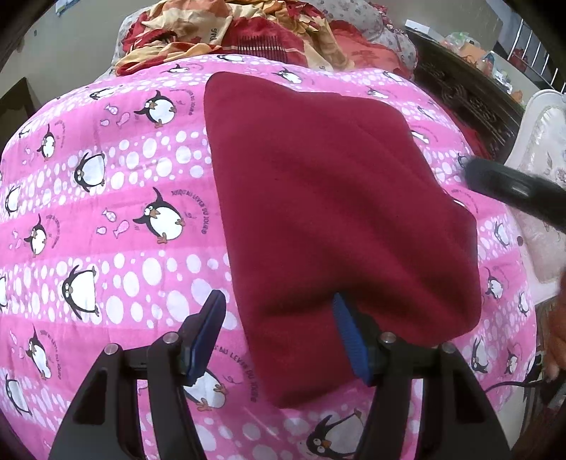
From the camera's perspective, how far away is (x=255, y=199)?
137mm

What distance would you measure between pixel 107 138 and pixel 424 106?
22.61 inches

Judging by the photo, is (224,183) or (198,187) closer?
(224,183)

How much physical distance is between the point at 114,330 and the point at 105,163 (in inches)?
7.38

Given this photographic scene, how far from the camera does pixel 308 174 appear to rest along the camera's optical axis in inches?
5.49

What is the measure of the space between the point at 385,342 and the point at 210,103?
21.5cm

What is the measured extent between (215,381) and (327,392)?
0.080 metres

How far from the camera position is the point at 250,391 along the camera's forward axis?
0.126 m

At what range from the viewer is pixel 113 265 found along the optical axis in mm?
154

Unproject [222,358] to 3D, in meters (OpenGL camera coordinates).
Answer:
(-0.041, -0.087, -0.134)

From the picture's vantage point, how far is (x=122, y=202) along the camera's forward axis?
18.1 centimetres

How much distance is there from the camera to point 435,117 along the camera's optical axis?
1.059 feet

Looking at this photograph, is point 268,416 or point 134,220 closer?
point 268,416

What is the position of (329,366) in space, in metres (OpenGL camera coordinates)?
(0.032, -0.083, -0.120)

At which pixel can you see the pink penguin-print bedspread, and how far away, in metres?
(106, 219), 0.172 metres

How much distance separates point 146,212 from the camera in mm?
180

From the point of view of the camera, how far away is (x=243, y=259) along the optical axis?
13.4cm

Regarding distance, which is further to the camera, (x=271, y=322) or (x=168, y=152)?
(x=168, y=152)
